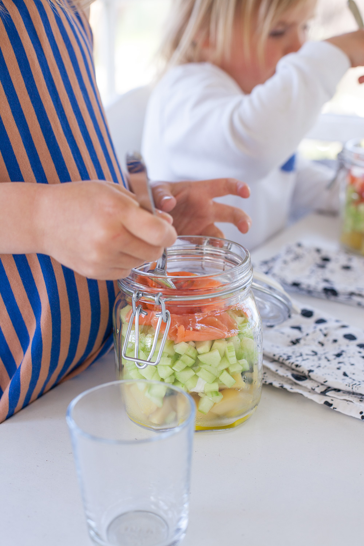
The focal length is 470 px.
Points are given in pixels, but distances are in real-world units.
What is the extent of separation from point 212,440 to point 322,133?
53.9 inches

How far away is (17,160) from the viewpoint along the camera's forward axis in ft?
1.20

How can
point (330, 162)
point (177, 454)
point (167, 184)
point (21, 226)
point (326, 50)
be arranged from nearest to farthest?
point (177, 454) < point (21, 226) < point (167, 184) < point (326, 50) < point (330, 162)

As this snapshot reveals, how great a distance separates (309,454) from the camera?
35cm

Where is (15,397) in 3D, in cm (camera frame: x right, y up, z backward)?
(-14, -10, -39)

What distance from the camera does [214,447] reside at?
0.35 meters

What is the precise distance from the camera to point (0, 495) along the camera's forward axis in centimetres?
31

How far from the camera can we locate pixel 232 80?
1.03 metres

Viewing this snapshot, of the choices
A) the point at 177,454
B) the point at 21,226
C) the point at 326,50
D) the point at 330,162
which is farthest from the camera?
the point at 330,162

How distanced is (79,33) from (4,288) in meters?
0.26

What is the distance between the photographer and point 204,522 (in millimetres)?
293

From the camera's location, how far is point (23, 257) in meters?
0.38

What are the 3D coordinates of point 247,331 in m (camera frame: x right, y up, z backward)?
(0.05, -0.05, -0.36)

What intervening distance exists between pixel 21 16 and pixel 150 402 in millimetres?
320

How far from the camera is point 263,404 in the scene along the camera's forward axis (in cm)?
41

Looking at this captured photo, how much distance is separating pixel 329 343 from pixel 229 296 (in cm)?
18

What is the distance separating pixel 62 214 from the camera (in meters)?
0.28

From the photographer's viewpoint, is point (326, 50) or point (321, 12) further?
point (321, 12)

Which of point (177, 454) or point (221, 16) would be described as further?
point (221, 16)

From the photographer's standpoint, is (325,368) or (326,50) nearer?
(325,368)

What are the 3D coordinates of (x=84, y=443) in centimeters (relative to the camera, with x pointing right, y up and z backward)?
(-5, -8, -23)

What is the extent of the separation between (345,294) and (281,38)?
0.63 meters

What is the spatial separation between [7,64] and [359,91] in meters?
1.86
